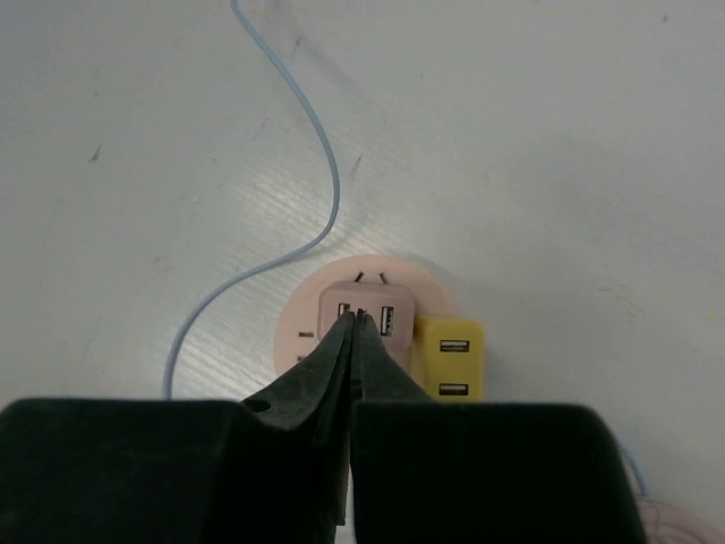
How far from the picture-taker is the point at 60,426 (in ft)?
0.110

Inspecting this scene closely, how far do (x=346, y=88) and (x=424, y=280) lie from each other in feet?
0.435

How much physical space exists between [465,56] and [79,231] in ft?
0.865

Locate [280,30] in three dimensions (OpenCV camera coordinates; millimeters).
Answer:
(-58, -152, 281)

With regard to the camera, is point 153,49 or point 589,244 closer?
point 589,244

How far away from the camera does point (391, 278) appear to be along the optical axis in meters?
0.233

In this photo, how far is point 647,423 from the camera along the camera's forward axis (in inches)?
9.86

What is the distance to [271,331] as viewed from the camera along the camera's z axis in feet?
0.869

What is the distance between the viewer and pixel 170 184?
27.5cm

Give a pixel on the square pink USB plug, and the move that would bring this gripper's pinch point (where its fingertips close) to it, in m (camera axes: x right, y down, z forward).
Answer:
(386, 308), offset (0.012, -0.002, 0.036)

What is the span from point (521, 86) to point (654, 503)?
25.0 centimetres

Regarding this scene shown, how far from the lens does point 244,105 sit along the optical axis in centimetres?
27.8

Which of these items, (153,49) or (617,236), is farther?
(153,49)

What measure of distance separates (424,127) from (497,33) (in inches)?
2.99

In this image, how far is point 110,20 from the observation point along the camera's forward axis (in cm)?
28.7

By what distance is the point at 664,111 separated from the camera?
26.5 cm

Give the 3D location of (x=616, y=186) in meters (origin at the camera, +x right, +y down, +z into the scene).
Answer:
(0.146, -0.049, 0.263)
